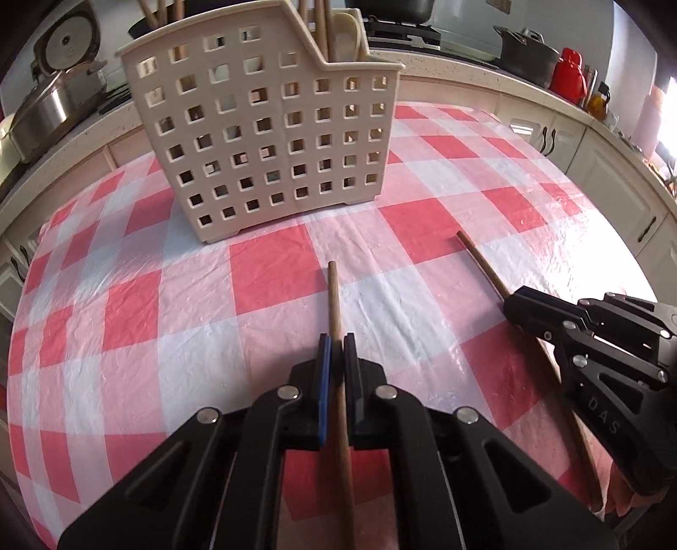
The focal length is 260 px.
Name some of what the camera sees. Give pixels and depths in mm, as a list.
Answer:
- basket (262, 127): 122 mm

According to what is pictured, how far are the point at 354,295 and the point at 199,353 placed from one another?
9.6 centimetres

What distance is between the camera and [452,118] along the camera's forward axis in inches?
12.85

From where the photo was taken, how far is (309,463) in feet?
0.320

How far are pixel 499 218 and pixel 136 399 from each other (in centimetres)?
30.0

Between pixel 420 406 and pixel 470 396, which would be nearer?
pixel 420 406

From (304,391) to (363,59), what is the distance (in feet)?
0.655

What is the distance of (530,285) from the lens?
153 mm

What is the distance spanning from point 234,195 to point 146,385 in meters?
0.129

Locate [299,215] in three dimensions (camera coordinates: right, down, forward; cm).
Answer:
(-2.8, -4.6, 18.6)

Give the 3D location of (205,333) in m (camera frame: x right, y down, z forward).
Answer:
(-0.076, 0.032, 0.135)

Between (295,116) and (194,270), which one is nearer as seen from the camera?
(295,116)

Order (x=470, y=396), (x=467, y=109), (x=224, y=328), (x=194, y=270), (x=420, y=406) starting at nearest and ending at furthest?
(x=420, y=406) → (x=470, y=396) → (x=224, y=328) → (x=194, y=270) → (x=467, y=109)

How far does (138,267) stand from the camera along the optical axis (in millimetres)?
162

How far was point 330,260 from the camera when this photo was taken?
6.45 inches

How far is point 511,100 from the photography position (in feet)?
1.272

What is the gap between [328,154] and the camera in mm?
149

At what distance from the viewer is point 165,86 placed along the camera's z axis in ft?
0.255
